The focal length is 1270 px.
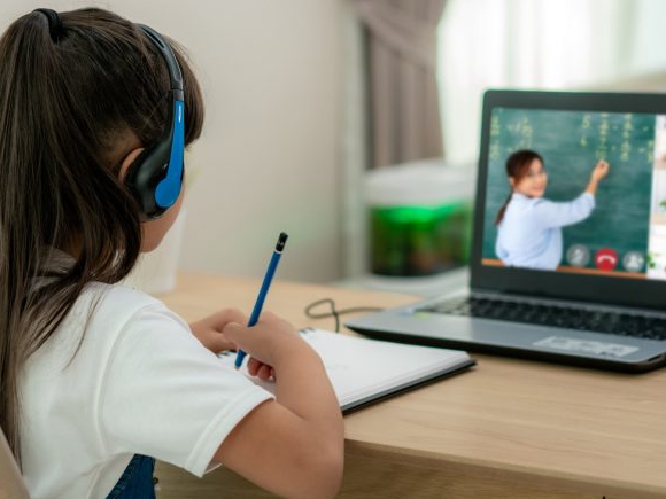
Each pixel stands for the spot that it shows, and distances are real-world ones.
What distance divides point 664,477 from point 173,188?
473 mm

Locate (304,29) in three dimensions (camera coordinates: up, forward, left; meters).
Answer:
(0.51, 2.96, 0.07)

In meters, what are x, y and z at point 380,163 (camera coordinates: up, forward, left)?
(0.22, 3.27, -0.12)

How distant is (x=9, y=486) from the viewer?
989mm

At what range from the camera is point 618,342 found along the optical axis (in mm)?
1372

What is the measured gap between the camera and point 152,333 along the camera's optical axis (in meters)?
1.03

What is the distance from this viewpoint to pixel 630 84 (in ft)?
10.9

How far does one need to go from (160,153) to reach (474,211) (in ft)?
2.06

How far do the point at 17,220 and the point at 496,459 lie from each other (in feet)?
1.45

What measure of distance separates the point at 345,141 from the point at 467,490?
203 centimetres

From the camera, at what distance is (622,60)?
3978mm

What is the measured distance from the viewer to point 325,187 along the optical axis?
3.16 metres

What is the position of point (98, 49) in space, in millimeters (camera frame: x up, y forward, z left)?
(165, 1054, 194)

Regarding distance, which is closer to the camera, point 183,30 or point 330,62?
point 183,30

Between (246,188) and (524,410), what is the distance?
68.0 inches

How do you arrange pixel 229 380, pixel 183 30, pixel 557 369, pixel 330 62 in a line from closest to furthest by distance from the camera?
pixel 229 380
pixel 557 369
pixel 183 30
pixel 330 62

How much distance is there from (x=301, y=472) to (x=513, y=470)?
0.17 meters

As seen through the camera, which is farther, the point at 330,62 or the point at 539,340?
the point at 330,62

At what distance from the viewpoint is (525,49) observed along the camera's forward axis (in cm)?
357

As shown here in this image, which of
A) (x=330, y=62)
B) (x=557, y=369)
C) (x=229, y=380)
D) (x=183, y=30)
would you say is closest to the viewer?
(x=229, y=380)

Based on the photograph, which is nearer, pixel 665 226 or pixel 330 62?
pixel 665 226

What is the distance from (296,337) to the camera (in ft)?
3.97

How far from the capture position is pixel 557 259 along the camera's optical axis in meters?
1.56
